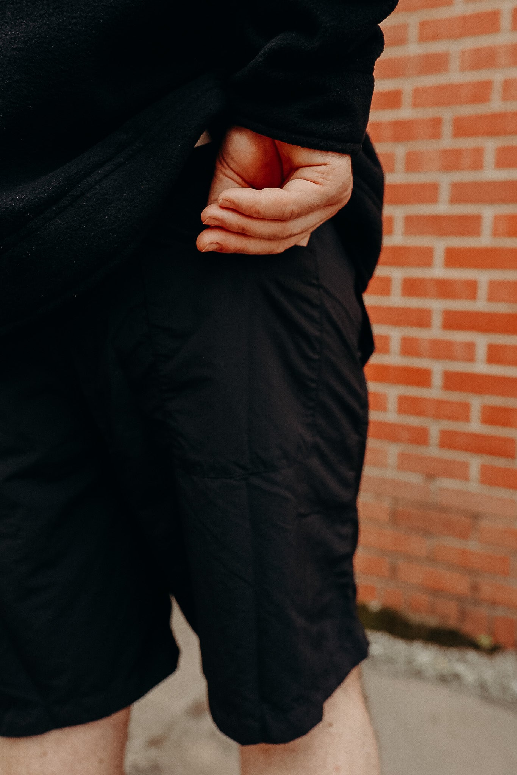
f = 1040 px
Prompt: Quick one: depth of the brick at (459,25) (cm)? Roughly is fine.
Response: Roughly 254 cm.

